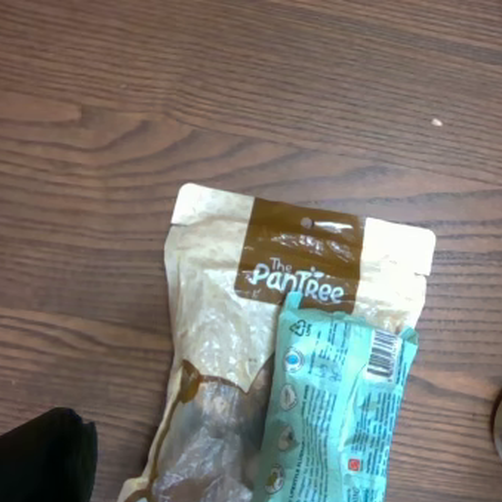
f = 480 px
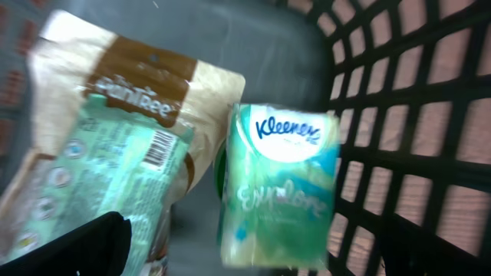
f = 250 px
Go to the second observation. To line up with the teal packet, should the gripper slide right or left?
left
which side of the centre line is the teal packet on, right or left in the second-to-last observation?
right
